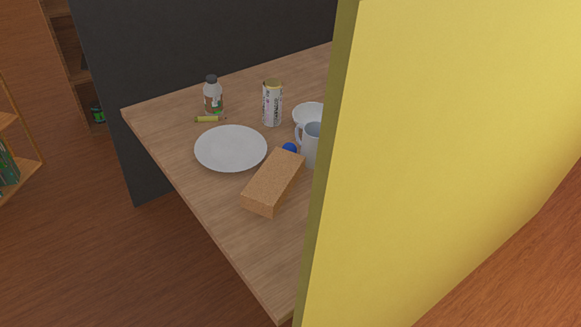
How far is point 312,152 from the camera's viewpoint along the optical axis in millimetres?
971

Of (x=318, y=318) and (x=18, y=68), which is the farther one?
(x=18, y=68)

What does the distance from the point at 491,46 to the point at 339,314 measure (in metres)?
0.492

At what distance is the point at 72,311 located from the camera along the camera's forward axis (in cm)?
134.5

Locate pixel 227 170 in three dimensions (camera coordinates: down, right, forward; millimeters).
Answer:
(18, -153, 966)

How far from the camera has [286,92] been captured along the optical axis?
1256 mm

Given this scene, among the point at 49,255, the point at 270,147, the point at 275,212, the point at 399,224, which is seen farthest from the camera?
the point at 49,255

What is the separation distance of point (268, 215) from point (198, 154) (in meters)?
0.262

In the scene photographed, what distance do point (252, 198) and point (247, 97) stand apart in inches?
17.95

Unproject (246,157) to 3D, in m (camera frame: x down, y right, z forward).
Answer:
(-0.016, -0.114, 1.021)

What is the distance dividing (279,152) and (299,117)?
0.669ft

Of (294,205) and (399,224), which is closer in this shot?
(399,224)

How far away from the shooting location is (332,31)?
5.925 ft

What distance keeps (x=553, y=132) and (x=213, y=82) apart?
0.856m

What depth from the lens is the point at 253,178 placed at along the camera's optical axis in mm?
912

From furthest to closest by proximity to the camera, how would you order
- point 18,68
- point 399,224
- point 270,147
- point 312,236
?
point 18,68
point 270,147
point 399,224
point 312,236

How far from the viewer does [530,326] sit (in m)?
1.406

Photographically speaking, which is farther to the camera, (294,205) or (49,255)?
(49,255)

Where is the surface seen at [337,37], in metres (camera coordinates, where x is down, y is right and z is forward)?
(-0.094, 0.035, 0.296)

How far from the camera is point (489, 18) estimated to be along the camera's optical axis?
39.6 cm

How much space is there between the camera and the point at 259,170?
93.1cm

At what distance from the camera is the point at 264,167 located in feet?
3.080

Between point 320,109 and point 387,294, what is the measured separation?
55.3cm
